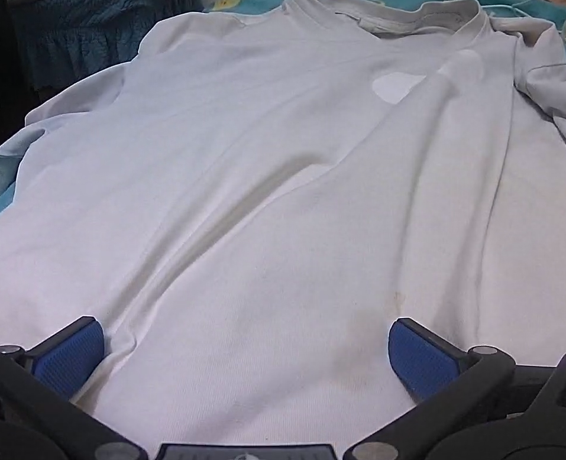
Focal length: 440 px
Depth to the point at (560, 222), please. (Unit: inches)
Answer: ~6.8 in.
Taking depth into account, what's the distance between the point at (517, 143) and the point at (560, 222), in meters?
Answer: ~0.083 m.
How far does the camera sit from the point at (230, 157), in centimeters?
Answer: ~20.2 cm.
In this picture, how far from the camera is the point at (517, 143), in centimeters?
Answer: ~23.9 cm.
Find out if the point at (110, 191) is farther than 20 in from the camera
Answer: Nope.
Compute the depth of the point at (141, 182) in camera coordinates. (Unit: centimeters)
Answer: ~20.2 cm.
